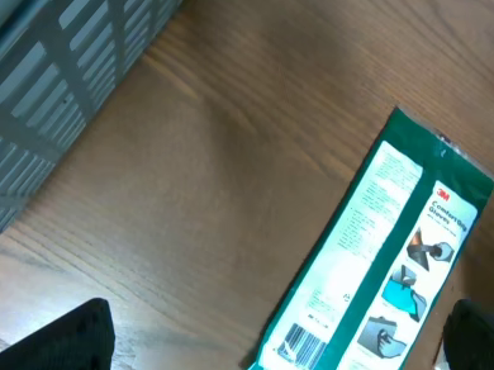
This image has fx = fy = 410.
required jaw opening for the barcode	3.4 cm.
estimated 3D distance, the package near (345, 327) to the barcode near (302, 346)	4.3 cm.
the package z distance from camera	37.3 cm.
